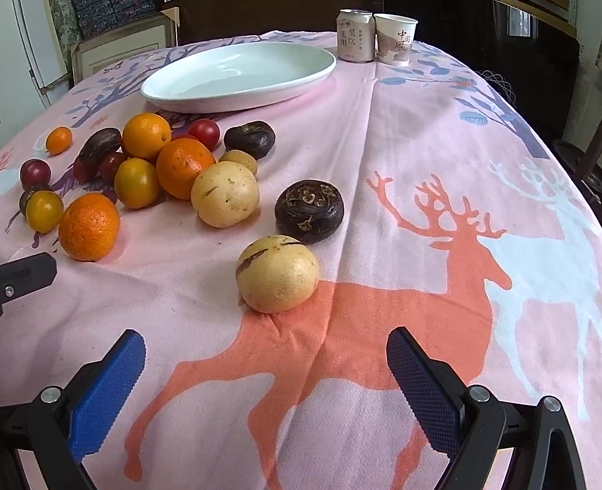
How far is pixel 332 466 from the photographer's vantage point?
99 mm

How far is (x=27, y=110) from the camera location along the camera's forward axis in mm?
877

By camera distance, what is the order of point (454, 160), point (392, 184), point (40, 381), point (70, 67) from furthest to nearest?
point (70, 67), point (454, 160), point (392, 184), point (40, 381)

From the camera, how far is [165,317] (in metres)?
0.145

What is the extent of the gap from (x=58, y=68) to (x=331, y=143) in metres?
1.682

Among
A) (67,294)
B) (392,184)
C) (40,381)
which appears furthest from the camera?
(392,184)

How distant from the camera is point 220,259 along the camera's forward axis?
0.566ft

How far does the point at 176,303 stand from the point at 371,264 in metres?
0.111

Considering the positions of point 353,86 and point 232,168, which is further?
point 353,86

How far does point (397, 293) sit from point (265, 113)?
0.764ft

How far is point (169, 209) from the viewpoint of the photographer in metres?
0.205

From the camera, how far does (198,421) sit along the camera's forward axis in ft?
0.365

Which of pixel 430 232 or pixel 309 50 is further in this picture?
pixel 309 50

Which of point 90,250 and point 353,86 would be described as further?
point 353,86

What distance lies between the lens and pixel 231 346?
13.8 cm

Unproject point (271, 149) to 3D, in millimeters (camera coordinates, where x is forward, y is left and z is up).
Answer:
(251, 24, 83)

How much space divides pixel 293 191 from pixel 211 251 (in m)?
0.061

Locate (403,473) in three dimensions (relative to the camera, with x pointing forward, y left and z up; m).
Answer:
(0.094, -0.046, -0.095)

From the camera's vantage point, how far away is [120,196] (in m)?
0.195

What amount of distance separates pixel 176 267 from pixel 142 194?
7.1 centimetres

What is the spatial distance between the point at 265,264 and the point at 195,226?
0.267ft

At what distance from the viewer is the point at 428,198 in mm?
206

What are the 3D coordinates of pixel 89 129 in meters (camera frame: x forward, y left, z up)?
(0.322, 0.291, 0.165)
